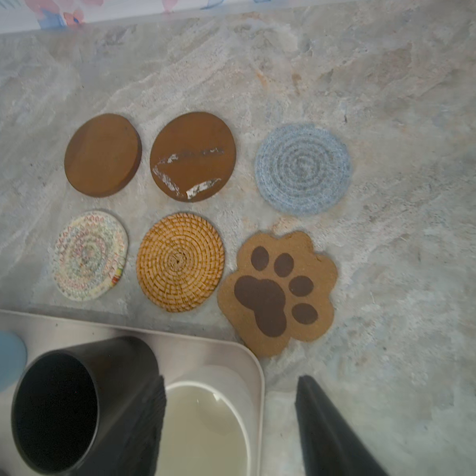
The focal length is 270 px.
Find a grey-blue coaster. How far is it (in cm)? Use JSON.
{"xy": [302, 157], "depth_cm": 30.2}
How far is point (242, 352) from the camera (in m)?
0.272
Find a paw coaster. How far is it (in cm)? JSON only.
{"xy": [275, 304], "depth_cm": 27.6}
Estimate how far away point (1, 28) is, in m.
0.476
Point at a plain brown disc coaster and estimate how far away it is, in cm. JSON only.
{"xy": [103, 152], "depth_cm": 35.3}
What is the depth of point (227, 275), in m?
0.298
